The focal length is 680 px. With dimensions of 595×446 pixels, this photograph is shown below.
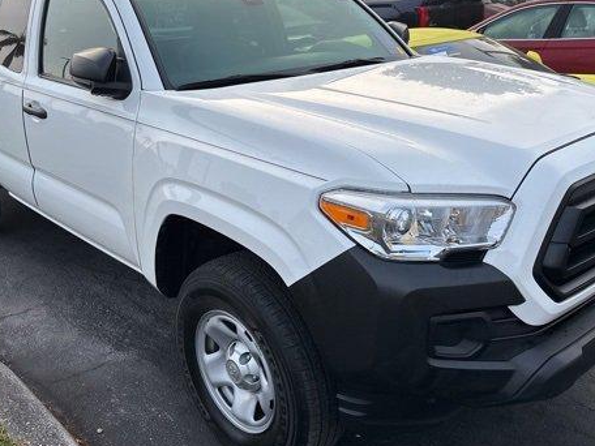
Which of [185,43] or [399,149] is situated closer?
[399,149]

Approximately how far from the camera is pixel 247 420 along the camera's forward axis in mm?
2721

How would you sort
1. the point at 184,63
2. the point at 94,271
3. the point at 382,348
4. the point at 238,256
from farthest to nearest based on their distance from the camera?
the point at 94,271, the point at 184,63, the point at 238,256, the point at 382,348

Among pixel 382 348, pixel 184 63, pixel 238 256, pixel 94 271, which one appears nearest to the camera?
pixel 382 348

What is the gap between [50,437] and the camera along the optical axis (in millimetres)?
2840

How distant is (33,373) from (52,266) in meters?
1.41

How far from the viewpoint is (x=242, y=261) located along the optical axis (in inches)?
100

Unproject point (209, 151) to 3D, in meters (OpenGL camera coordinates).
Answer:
(-0.33, 0.27, -2.54)

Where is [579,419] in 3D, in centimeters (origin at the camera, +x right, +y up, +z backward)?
(126, -88, -310)

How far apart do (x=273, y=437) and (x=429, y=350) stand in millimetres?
784

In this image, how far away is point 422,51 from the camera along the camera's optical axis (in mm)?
6269

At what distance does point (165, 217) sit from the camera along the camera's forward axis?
279cm

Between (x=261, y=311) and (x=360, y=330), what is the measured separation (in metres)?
0.41

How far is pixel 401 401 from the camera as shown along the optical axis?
2216 mm

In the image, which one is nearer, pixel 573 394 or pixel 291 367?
pixel 291 367

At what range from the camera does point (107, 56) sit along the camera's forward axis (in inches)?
113

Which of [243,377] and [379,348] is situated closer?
[379,348]

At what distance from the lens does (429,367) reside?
211 centimetres

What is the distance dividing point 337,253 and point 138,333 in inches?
82.7

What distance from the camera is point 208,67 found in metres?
3.08

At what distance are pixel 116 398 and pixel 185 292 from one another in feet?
2.89

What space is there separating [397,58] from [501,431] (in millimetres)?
1923

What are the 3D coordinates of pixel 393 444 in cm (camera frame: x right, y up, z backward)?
(41, -95, -297)
